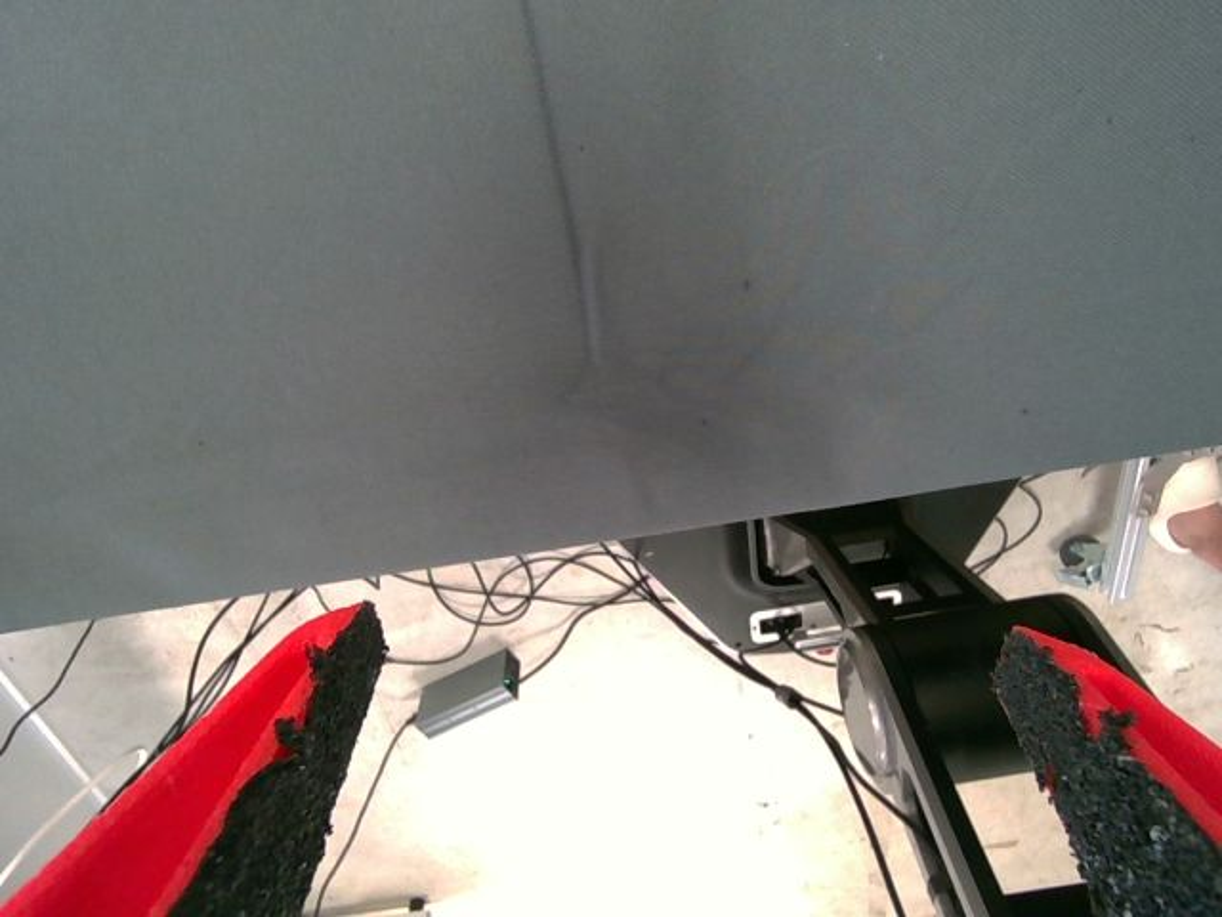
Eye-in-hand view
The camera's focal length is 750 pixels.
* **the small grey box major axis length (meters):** 0.23
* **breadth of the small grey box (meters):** 0.10
